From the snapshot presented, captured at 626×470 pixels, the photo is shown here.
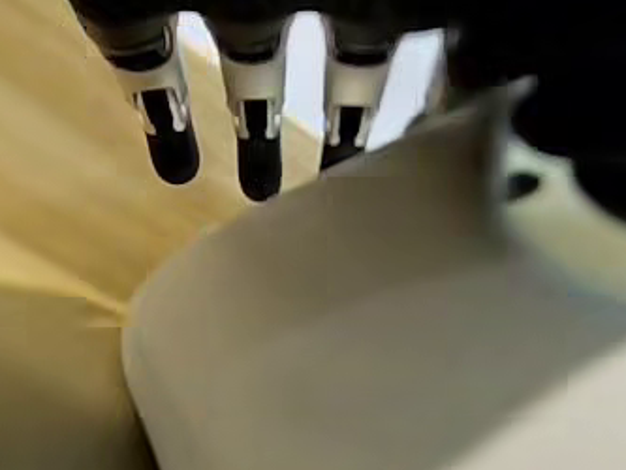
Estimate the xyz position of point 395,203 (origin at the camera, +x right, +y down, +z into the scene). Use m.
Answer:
(0.010, -0.003, 0.067)

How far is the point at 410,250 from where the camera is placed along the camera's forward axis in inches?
2.44

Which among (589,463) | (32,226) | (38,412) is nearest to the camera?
(589,463)

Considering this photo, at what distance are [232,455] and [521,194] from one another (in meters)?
0.04

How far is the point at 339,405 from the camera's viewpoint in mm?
56

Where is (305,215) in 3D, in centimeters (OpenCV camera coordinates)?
(-0.1, -0.2, 7.8)

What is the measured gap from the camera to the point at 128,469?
0.08 m

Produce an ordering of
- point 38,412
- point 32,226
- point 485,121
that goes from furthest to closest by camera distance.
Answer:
1. point 32,226
2. point 38,412
3. point 485,121

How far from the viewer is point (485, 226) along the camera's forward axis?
59 millimetres

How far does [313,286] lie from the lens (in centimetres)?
7.0

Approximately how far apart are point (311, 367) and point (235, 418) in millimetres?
12

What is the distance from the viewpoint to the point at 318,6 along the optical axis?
0.244 ft

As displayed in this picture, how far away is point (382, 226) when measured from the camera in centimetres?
6.6

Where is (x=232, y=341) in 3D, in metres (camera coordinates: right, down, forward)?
(-0.010, 0.014, 0.073)

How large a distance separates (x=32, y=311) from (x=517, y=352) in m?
0.10

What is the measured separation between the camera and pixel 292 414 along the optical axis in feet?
0.19

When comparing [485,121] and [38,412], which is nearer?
[485,121]

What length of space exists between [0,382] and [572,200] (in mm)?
90

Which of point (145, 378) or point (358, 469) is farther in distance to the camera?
point (145, 378)

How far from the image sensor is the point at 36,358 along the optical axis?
0.10 meters

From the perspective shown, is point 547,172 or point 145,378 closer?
point 547,172

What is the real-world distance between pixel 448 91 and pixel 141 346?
6.7 cm
